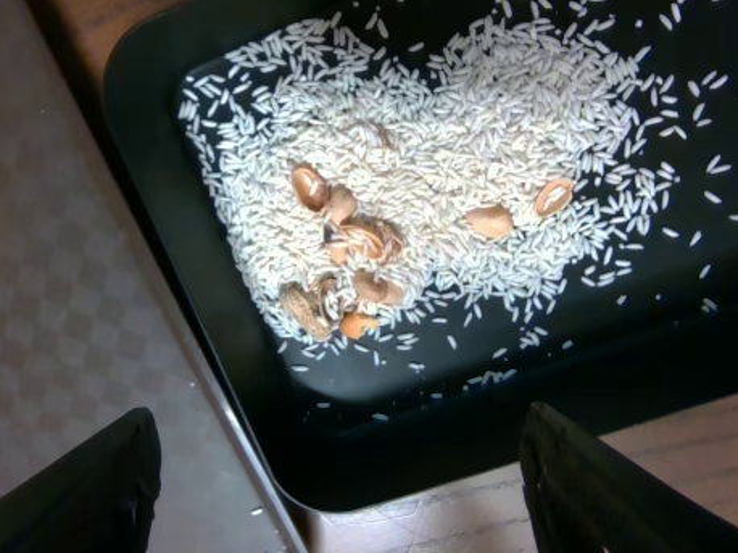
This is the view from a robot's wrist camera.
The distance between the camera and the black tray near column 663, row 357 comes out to 8 inches.
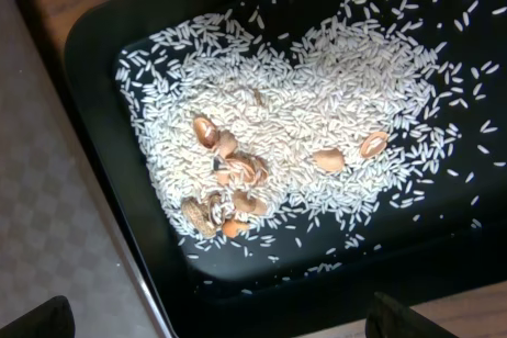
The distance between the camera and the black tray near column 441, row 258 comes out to 8 inches.
